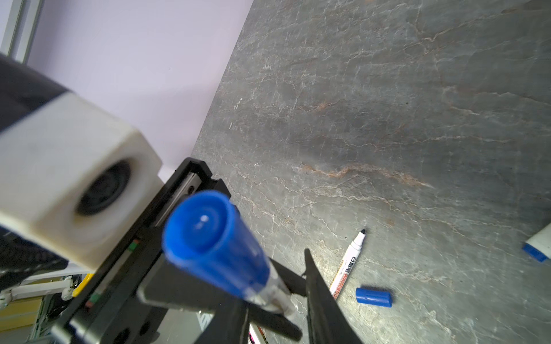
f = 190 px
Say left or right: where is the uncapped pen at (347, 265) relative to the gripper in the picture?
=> right
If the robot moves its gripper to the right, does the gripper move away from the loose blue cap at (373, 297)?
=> no
